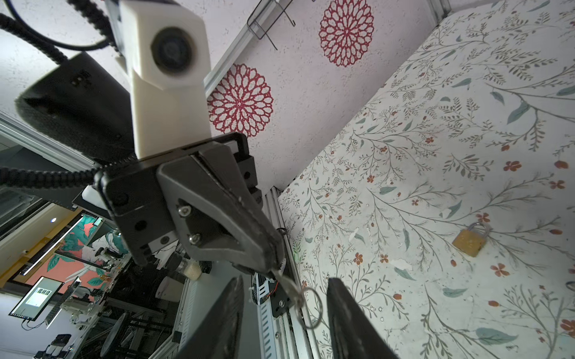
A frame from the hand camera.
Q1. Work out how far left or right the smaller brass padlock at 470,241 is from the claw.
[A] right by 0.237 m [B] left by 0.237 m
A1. A

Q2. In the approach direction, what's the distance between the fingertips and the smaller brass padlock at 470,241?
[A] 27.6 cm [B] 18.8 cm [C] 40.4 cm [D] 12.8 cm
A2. D

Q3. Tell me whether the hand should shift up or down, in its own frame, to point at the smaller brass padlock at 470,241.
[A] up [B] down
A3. B

